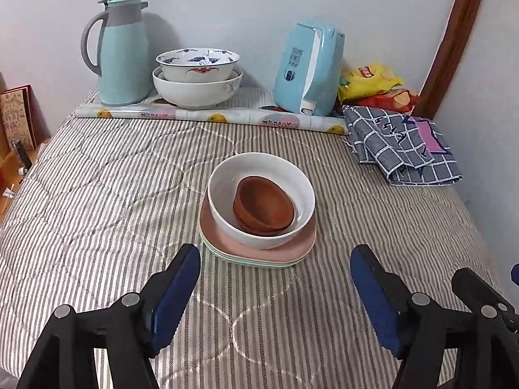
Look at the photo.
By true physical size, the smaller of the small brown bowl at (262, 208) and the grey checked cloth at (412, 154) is the small brown bowl.
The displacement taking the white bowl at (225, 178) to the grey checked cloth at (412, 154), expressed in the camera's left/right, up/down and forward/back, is 13.9 in right, 2.2 in up and 7.7 in forward.
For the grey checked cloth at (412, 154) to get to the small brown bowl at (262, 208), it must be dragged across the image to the left.
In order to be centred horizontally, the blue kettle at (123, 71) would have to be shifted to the right.
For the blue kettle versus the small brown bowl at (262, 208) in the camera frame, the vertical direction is up.
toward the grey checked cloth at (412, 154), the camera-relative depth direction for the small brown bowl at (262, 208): farther
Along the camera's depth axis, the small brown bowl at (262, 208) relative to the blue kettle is closer.
